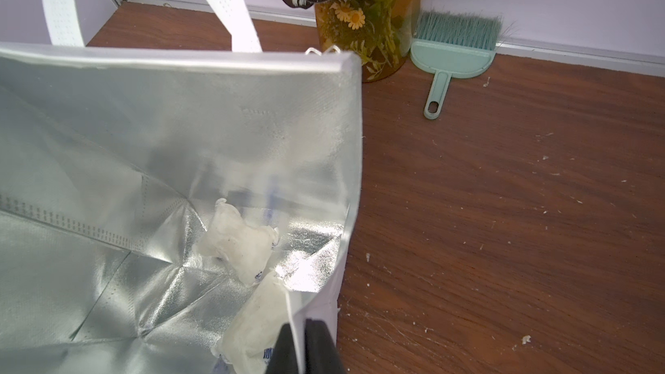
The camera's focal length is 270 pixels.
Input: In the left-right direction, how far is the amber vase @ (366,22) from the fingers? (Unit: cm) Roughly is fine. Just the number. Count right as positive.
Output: +9
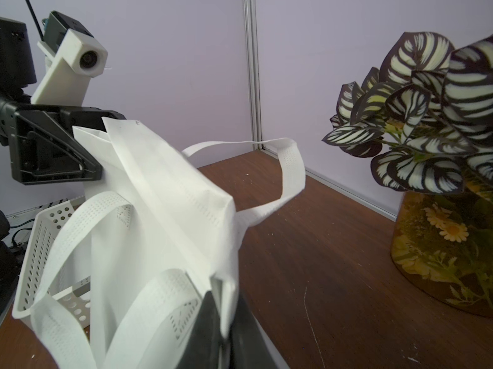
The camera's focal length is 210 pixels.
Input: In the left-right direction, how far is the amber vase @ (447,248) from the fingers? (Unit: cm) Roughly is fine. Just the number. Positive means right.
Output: +28
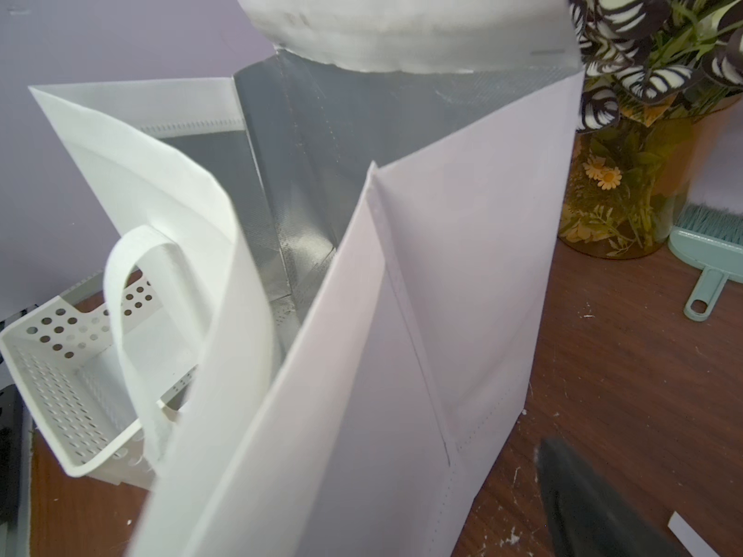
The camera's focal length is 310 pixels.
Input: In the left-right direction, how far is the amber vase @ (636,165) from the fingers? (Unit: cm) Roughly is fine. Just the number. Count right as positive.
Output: +23
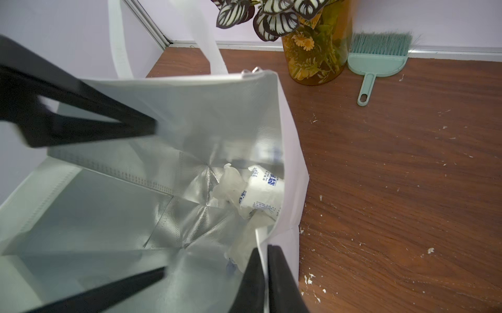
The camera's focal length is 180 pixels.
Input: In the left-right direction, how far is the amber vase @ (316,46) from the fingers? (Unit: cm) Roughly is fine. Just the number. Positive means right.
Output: +11
